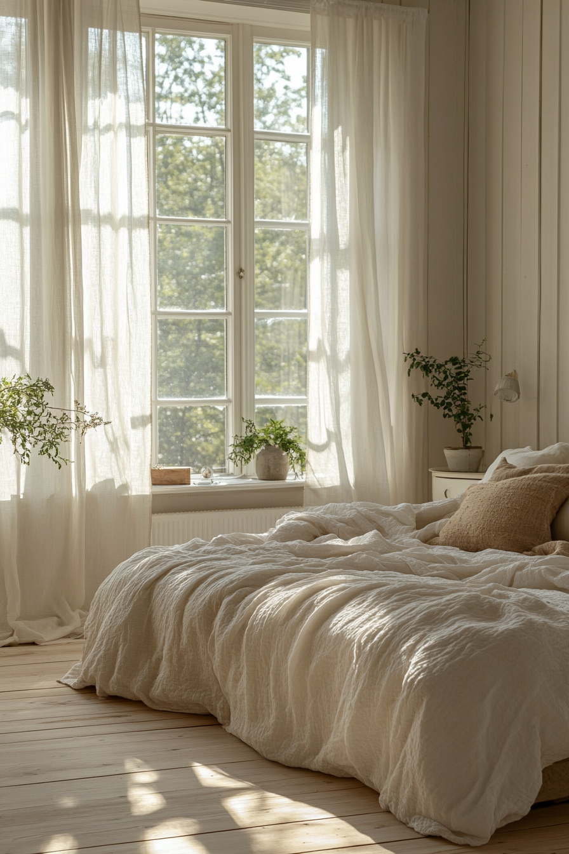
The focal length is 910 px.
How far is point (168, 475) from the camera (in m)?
4.594
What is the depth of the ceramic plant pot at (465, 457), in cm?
458.6
